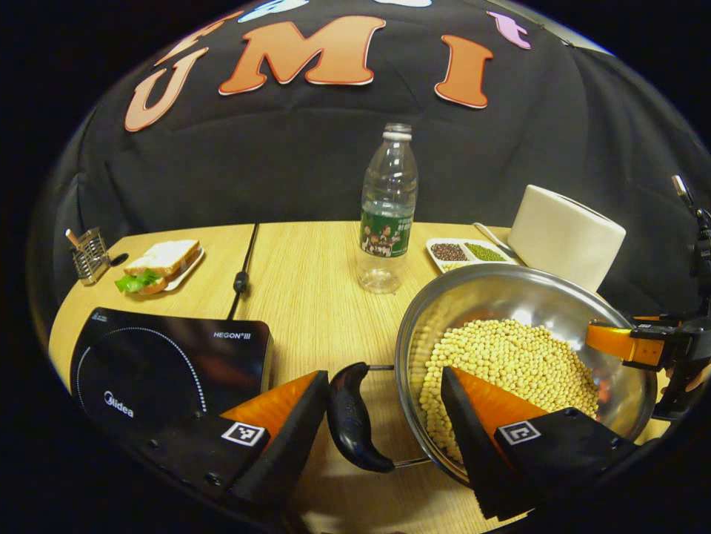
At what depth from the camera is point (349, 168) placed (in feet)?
1.775

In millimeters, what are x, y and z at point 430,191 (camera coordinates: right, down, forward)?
(200, -233, 590)

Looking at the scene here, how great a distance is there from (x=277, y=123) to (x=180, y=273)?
0.418 meters

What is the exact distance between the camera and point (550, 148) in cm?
47.8

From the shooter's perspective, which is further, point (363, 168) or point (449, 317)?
point (363, 168)

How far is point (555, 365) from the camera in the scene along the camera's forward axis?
170 mm

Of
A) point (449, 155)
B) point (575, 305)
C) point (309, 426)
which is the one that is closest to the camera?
point (309, 426)

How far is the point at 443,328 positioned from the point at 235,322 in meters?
0.197

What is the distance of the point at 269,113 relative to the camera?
414 mm

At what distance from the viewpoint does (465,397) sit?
0.099m

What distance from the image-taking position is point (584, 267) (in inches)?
9.08

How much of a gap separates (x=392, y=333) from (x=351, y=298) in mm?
76

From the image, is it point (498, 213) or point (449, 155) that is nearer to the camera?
point (449, 155)

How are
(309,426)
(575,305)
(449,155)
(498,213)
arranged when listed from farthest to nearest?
(498,213) → (449,155) → (575,305) → (309,426)

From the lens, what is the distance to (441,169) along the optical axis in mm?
554

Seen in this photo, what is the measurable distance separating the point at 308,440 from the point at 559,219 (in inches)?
17.09

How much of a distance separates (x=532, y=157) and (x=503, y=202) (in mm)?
210

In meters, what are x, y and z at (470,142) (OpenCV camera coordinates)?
(0.300, -0.385, 0.502)

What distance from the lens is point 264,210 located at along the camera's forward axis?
22.54 inches

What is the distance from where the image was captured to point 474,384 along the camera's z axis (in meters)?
0.111

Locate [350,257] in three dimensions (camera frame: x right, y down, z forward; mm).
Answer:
(-8, -17, 385)

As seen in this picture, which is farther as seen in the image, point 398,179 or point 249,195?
point 249,195

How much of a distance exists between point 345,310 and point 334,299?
2.6 centimetres
